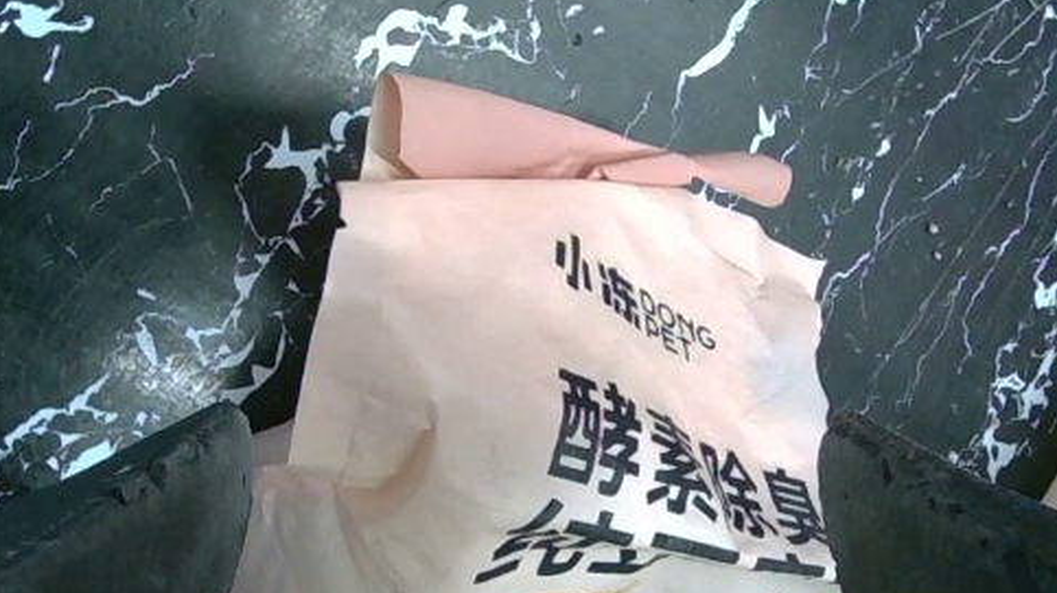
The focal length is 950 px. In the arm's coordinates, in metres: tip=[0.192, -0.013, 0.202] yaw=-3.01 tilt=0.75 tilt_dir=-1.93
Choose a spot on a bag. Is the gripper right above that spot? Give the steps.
Bag: at (541, 565)
Where the gripper would land: (483, 386)
Gap right in the picture: about 0.015 m
Gap up in the picture: about -0.043 m
Picture right, in the arm's axes = (cos(yaw), sin(yaw)) = (cos(-3.01), sin(-3.01)) = (-0.991, -0.131)
Picture up, in the arm's axes = (-sin(yaw), cos(yaw)) = (0.131, -0.991)
Move = gap right * picture right + gap up * picture up = 0.015 * (-0.991, -0.131) + (-0.043) * (0.131, -0.991) = (-0.020, 0.041) m
Goal = tip + move = (0.192, -0.013) + (-0.020, 0.041) = (0.172, 0.028) m
Length of the move = sqrt((-0.020)^2 + 0.041^2) = 0.046 m
Lined up (within 0.02 m)? 0.046 >= 0.02, so no
